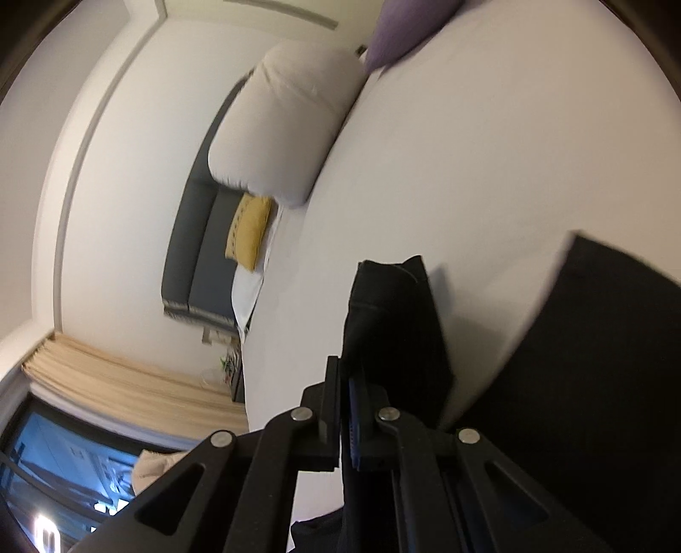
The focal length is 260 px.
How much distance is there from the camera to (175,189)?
1.688m

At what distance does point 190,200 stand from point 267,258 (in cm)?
105.7

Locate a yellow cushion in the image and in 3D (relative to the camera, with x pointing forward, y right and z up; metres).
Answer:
[249,232], at (1.370, -0.520, 0.343)

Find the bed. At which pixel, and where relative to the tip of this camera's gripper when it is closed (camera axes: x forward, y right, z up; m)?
(468,169), offset (0.108, 0.137, 0.171)

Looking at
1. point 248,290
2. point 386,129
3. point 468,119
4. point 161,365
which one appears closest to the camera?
point 468,119

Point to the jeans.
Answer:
[392,323]

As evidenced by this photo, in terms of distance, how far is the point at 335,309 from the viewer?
0.440m

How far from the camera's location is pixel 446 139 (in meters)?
0.278

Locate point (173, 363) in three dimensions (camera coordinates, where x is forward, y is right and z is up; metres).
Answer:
(2.046, -1.618, -0.681)

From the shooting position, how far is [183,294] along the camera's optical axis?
1892mm

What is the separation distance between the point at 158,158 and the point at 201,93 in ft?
2.227

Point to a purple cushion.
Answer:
[404, 30]

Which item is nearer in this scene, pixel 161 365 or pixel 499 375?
pixel 499 375

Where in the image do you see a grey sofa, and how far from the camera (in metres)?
[191,255], 1.848 metres

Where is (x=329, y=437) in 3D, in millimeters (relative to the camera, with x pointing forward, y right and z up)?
(73, -4, -45)

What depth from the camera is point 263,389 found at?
2.600ft

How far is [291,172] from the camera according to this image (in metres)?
0.712

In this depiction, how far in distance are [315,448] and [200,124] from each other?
2.423 metres

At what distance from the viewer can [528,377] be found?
0.136 metres

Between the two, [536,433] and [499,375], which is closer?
[536,433]

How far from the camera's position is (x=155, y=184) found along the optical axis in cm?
160.1

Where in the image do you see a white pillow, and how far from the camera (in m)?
[280, 127], 0.626 m

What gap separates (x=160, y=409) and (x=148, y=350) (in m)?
0.666
